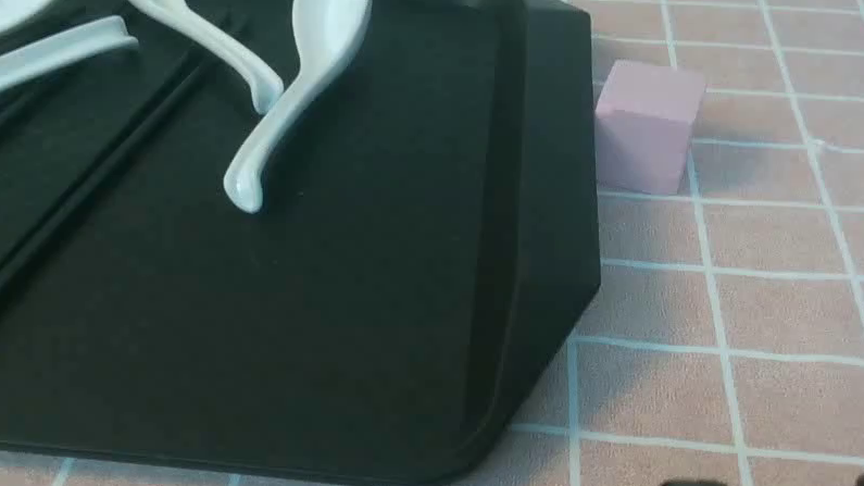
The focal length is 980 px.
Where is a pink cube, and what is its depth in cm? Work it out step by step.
Position in the image: (647, 127)
Opposite edges: (628, 190), (658, 66)
Size in pixels = √((658 - 628)² + (190 - 66)²) = 128 px
Real size ≈ 4.9 cm
Depth = focal length × real size / size in pixels = 980 × 4.9 / 128 = 37.5 cm
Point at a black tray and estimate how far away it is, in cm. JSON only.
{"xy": [328, 345], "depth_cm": 32.6}
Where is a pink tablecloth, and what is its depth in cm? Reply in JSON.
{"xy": [765, 345], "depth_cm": 32.5}
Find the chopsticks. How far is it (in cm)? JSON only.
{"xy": [46, 225], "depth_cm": 36.8}
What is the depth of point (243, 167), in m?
0.370
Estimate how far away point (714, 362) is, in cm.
31.9
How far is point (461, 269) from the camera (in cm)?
34.8
